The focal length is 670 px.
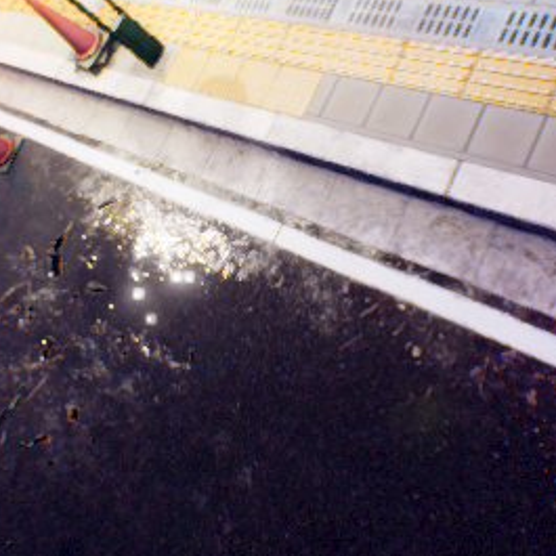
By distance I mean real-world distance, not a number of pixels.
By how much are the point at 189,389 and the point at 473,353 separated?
1859 mm

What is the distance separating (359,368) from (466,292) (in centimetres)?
75

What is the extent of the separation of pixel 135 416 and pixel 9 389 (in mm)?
1381

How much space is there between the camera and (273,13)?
493 centimetres

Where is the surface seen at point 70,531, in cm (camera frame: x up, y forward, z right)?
(-165, 476, -141)

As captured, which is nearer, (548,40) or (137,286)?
(548,40)

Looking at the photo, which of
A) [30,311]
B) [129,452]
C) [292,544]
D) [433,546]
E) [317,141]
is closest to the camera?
[433,546]

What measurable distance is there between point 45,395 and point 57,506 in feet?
2.67

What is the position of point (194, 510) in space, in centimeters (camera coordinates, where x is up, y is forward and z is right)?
(-136, 433, -53)

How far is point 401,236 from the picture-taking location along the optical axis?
412 cm

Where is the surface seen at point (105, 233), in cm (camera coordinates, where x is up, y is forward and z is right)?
(39, 545, -143)

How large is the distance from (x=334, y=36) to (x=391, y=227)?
1461mm

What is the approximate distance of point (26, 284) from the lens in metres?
5.77

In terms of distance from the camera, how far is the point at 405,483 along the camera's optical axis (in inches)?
148

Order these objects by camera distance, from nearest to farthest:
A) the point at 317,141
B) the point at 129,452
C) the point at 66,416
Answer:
the point at 317,141
the point at 129,452
the point at 66,416

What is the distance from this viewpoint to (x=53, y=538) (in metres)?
4.82

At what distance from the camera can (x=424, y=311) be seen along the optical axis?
3.94m

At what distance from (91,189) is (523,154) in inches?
142

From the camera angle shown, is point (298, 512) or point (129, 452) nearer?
point (298, 512)

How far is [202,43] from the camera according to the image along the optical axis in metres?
5.22

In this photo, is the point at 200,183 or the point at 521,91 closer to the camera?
the point at 521,91

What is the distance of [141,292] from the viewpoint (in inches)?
199

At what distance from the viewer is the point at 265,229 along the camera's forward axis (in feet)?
15.3
